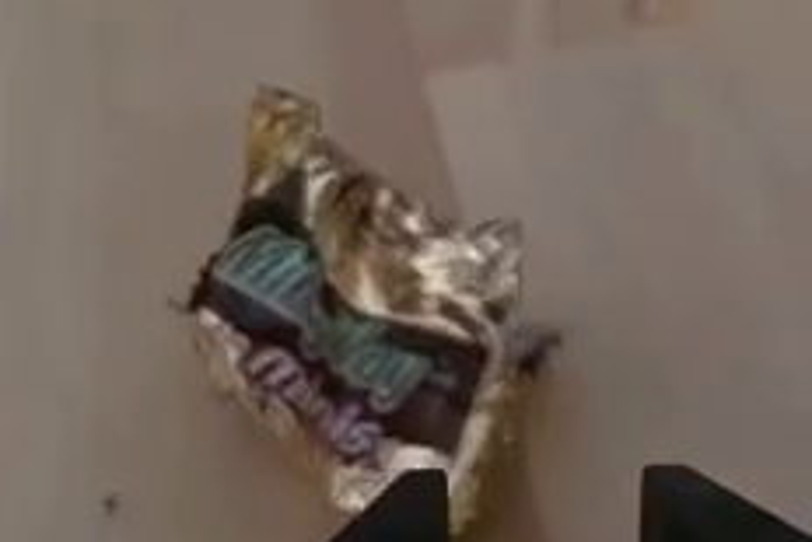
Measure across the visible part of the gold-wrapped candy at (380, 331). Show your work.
Physical size ≈ 3.6 cm
Edge pixels: (215, 253), (519, 397)
Apparent size = √((519 − 215)² + (397 − 253)²) = 336 px
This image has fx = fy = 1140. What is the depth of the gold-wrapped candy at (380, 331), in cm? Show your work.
Depth = focal length × physical size / apparent size = 1140 × 3.6 / 336 = 12.2 cm
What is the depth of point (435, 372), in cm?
12.1
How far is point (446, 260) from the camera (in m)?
0.12
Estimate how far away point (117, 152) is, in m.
0.17
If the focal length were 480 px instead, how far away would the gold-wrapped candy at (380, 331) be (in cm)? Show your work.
Depth = focal length × physical size / apparent size = 480 × 3.6 / 336 = 5.1 cm
